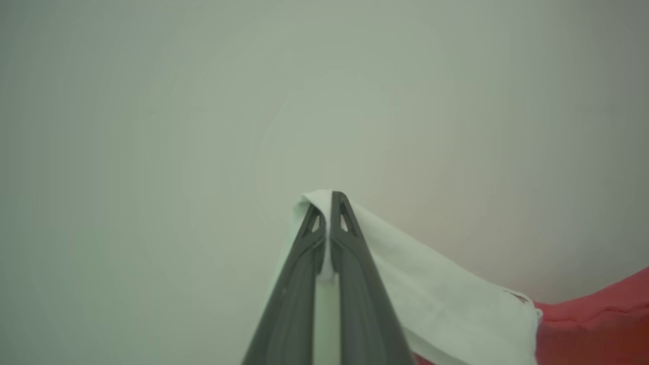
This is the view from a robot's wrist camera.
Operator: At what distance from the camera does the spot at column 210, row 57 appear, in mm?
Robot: The camera is 264mm from the spot at column 210, row 57.
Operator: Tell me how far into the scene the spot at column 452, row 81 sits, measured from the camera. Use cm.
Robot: I'd estimate 33.9cm.
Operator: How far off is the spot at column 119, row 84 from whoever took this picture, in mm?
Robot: 254mm from the camera.
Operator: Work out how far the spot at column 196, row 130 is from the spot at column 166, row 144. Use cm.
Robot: Best guess: 3.6cm.
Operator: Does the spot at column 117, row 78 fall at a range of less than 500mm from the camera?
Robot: yes
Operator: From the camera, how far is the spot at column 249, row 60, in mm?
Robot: About 272mm.
